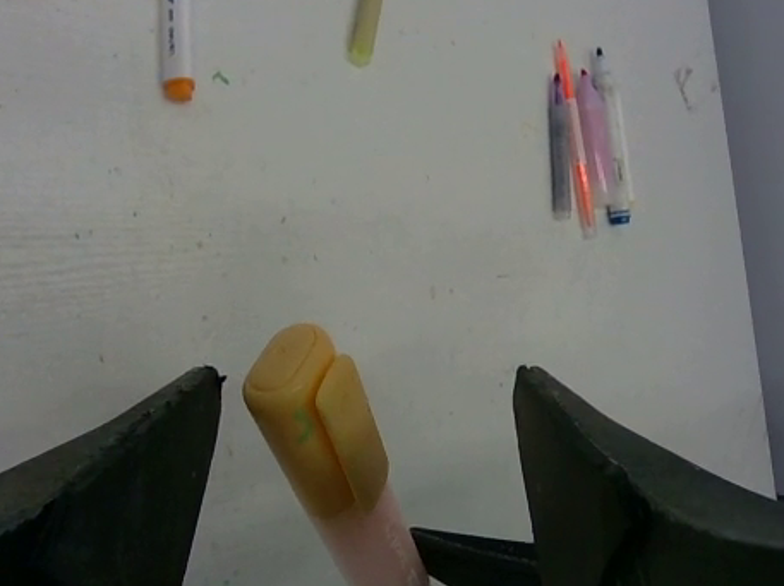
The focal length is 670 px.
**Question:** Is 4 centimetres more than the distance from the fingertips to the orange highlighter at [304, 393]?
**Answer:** Yes

